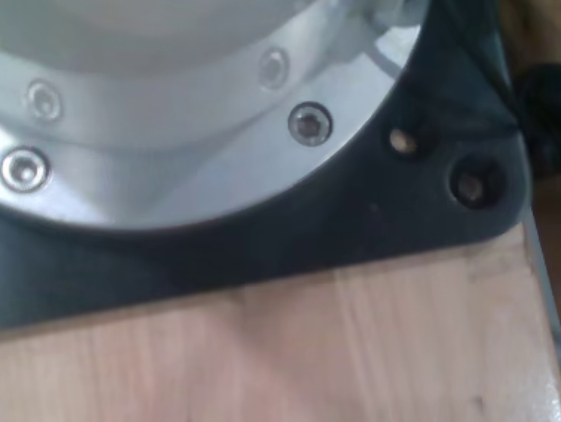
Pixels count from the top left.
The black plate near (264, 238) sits 6.6 in from the camera.
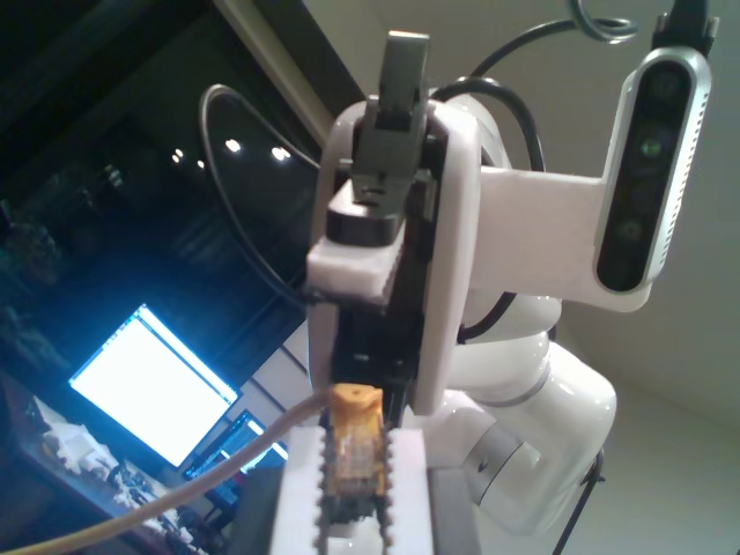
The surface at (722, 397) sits 113.4 in from the camera.
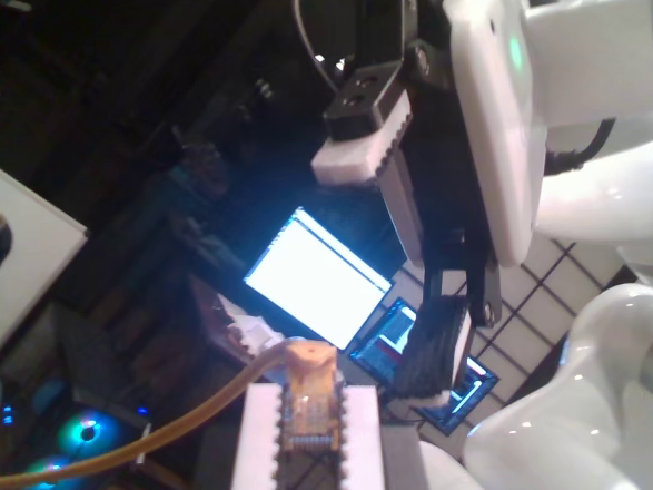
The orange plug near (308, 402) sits 5.2 in from the camera.
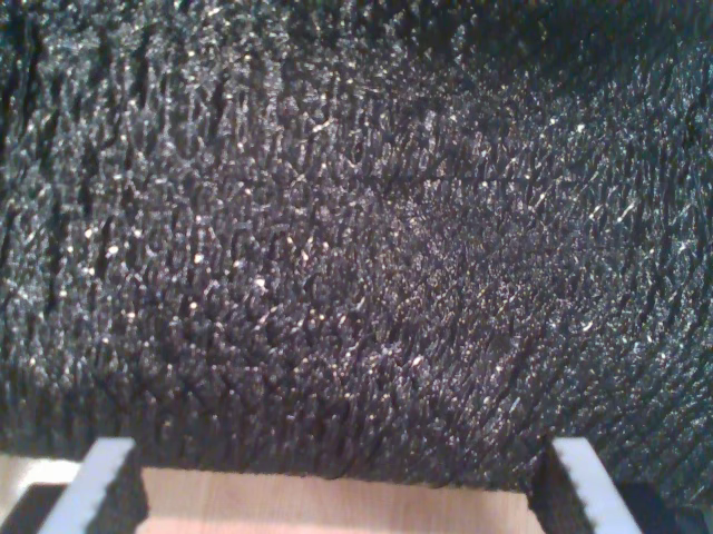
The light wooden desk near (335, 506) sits 11.9 in from the camera.
